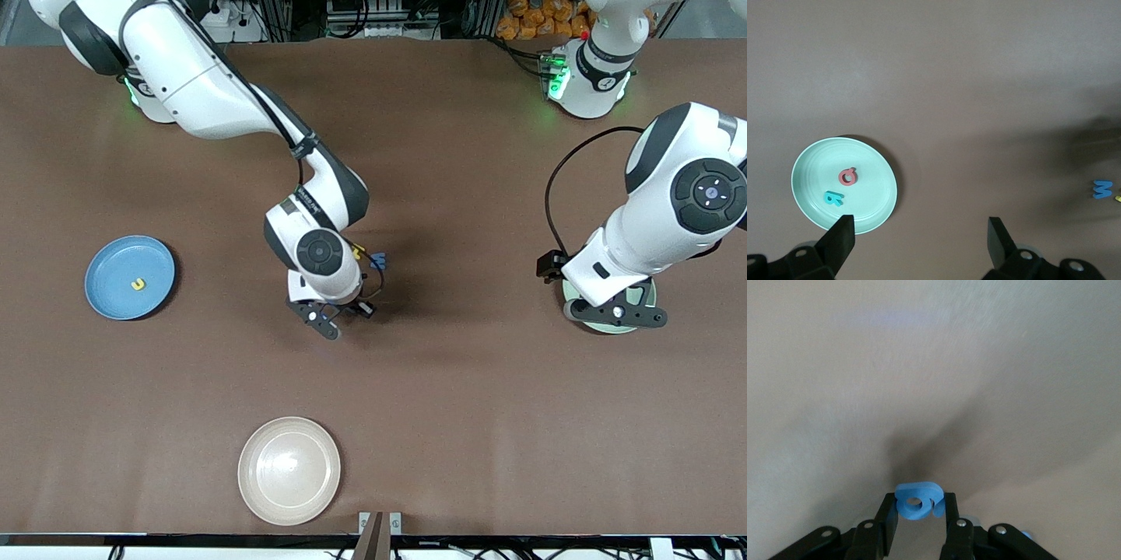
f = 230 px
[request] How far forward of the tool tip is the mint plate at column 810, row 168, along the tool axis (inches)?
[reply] ~10.5 in
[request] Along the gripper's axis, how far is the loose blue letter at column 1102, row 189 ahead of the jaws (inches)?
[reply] ~10.7 in
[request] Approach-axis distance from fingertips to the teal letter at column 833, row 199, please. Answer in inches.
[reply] ~10.8 in
